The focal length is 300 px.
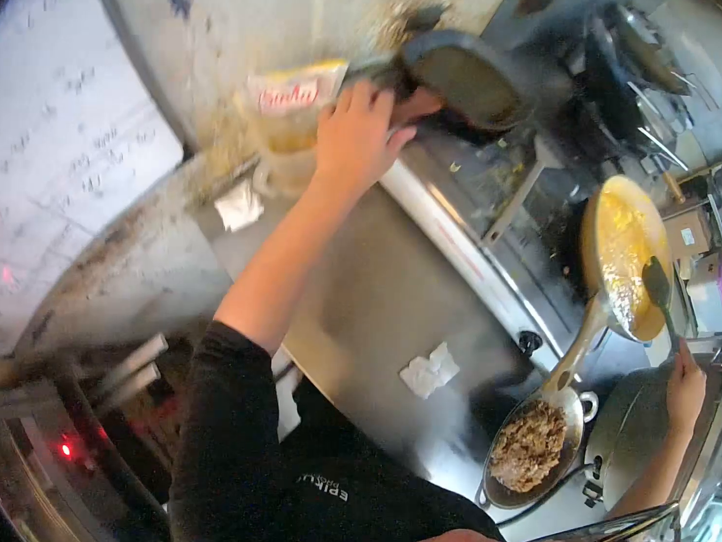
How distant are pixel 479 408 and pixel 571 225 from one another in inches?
15.75

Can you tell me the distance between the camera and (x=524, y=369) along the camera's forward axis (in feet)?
1.759

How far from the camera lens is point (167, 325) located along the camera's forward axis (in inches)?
31.50

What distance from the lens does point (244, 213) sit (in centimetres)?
47.7

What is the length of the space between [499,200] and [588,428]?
62.7 centimetres

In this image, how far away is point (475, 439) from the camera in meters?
0.495

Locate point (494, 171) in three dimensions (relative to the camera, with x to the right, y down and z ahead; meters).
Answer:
(0.224, -0.168, 0.451)

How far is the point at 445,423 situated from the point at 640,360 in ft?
2.234

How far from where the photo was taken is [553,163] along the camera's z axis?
463 millimetres

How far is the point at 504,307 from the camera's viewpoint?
46.6 cm

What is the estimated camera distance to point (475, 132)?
45.9 centimetres

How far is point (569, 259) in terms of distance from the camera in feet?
1.460

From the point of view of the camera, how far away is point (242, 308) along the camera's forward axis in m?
0.276

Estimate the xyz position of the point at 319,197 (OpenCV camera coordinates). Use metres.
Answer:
(-0.042, -0.071, 0.285)

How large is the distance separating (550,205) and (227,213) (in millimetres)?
580

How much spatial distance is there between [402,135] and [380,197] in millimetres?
253

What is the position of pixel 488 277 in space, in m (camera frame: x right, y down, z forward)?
(0.205, 0.012, 0.454)
